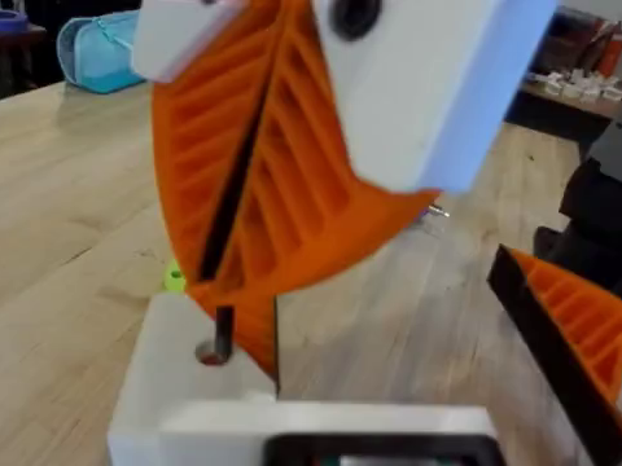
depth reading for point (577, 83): 2306 mm
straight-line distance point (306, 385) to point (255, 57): 269 mm
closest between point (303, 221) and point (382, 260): point (303, 221)
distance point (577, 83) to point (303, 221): 2604 mm
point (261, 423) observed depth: 100 mm
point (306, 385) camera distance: 345 mm
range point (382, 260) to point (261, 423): 398 mm
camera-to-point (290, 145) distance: 123 mm
